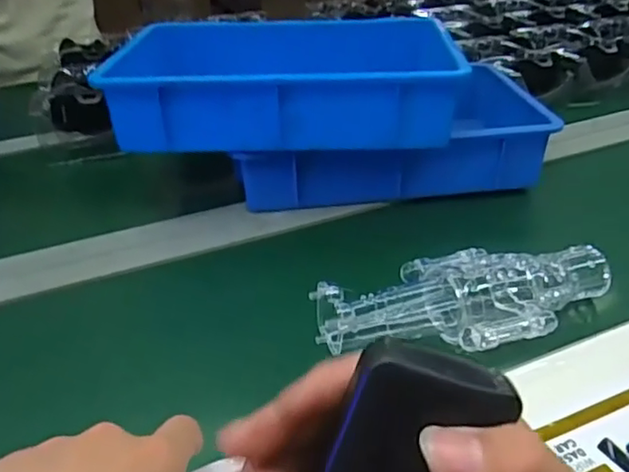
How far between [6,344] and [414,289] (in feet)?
1.251

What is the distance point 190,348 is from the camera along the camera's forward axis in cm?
73.9

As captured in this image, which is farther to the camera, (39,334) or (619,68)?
(619,68)

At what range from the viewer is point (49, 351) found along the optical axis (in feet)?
1.943

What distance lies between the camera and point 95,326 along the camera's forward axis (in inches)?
25.05

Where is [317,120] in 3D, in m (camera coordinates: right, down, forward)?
(0.004, -0.126, 0.662)

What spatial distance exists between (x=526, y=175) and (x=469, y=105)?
0.194 m

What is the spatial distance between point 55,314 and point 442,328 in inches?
14.73

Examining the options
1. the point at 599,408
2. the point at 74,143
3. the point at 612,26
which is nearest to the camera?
the point at 599,408

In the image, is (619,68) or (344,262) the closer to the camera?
(344,262)

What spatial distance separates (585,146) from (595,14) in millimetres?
442

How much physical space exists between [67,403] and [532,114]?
2.225 feet

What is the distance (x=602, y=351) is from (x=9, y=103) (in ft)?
3.770

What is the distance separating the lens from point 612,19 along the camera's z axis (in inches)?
47.41

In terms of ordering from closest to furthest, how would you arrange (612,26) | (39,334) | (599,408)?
(599,408)
(39,334)
(612,26)

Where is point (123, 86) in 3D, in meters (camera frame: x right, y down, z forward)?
(-0.200, -0.156, 0.631)

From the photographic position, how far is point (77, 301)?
2.003 ft

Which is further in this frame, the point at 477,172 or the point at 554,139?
the point at 554,139

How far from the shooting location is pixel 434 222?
84.0cm

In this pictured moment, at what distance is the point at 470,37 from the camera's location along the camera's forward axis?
1101mm

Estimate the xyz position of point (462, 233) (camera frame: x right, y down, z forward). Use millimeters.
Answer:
(209, -4, 851)

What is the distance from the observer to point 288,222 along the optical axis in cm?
75.7

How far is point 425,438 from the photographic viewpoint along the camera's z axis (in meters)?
0.183
